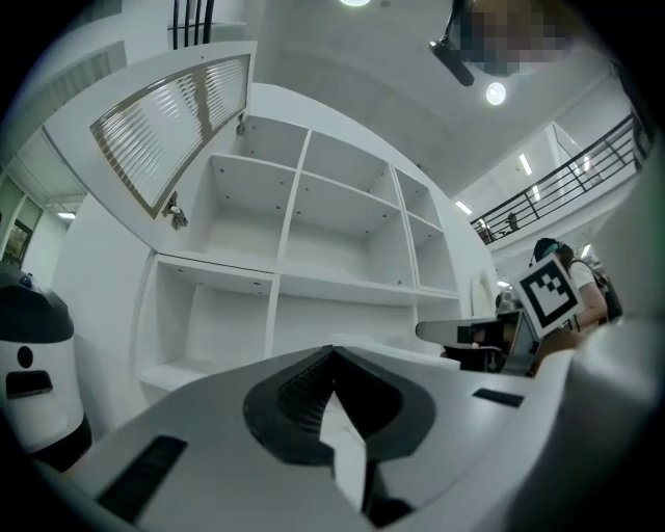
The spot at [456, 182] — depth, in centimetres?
381.5
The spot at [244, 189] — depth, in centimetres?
48.8
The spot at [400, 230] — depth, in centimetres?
55.1
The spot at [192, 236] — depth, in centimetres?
37.1
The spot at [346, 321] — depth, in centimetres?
59.8
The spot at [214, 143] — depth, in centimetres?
33.3
